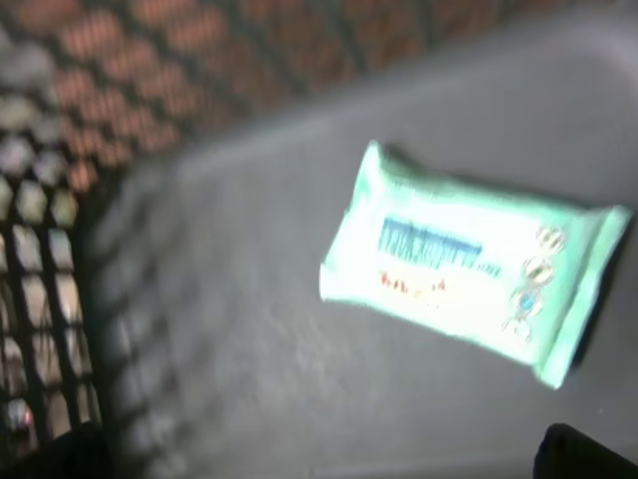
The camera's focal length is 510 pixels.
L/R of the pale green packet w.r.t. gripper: right
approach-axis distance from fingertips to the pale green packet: 7 in
